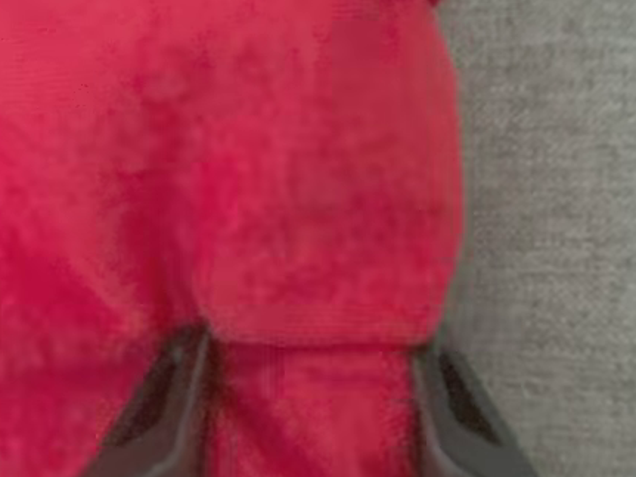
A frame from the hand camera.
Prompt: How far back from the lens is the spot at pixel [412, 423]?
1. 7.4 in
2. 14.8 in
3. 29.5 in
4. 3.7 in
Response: 4. 3.7 in

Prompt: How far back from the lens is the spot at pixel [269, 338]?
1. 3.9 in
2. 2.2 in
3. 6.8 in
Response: 1. 3.9 in

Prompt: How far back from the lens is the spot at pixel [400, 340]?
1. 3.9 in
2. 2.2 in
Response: 1. 3.9 in

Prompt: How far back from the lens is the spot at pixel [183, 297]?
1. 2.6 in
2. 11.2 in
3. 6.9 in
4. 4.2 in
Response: 4. 4.2 in

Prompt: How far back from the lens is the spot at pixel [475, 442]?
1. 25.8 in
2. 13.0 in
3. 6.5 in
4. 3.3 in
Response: 4. 3.3 in

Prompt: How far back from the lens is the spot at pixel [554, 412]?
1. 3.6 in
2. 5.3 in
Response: 1. 3.6 in

